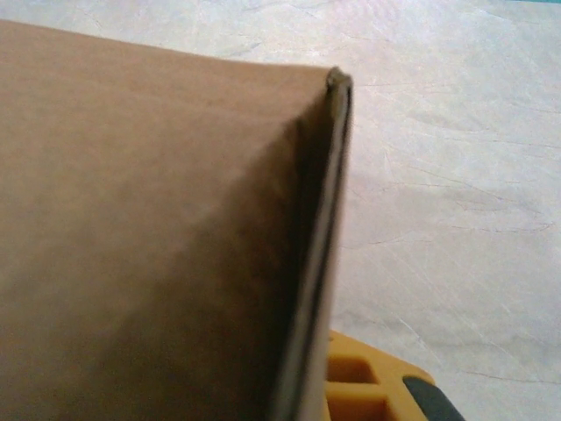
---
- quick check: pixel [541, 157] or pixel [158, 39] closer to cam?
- Pixel [541, 157]
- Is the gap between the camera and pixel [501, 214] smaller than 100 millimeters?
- No
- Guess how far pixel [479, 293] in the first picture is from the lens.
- 167 millimeters
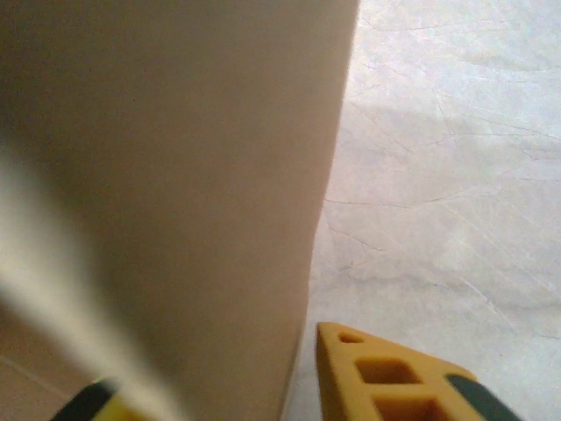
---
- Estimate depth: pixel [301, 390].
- 140 millimeters
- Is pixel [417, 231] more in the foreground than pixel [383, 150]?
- Yes
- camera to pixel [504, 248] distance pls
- 153 millimeters
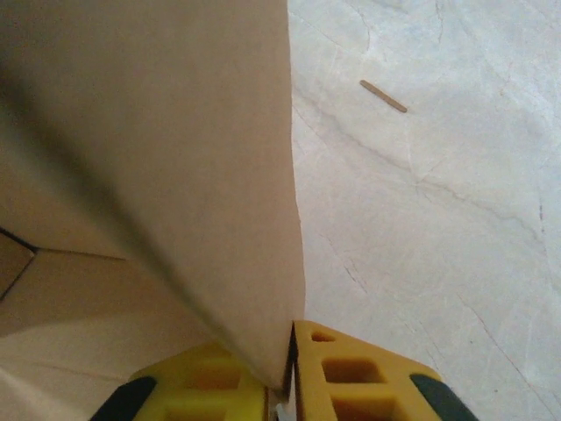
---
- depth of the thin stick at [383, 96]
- 235 millimeters
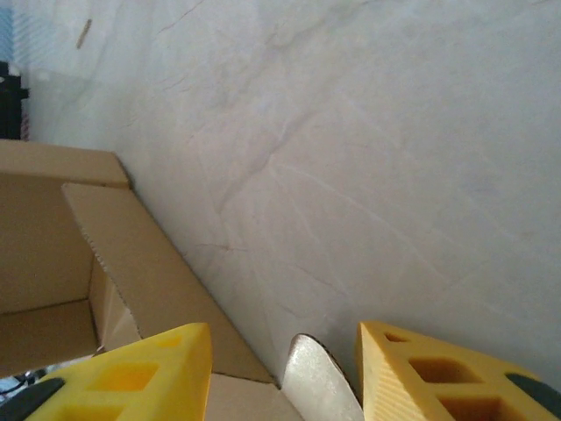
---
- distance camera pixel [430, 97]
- 85 millimeters
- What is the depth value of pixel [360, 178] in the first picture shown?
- 214 millimeters
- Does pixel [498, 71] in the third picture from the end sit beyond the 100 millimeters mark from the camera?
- Yes
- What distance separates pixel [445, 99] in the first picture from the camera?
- 249 millimeters
